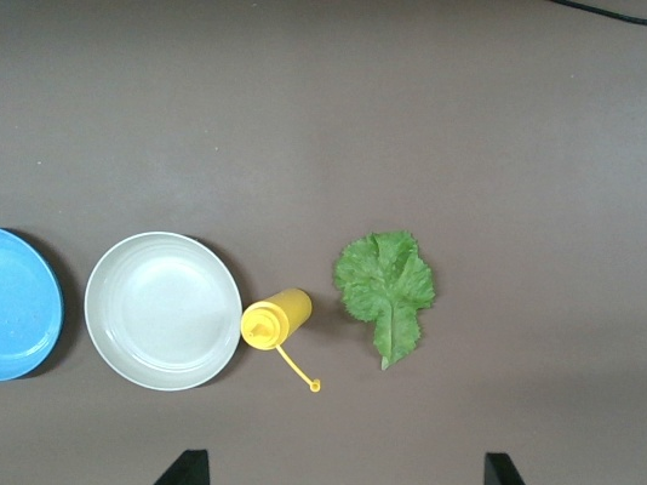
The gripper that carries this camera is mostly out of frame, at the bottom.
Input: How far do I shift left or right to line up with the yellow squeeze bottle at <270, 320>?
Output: Left by 0.092 m
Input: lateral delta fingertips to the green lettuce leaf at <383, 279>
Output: Right by 0.016 m
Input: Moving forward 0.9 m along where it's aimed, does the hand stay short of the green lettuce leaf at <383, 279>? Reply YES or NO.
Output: NO
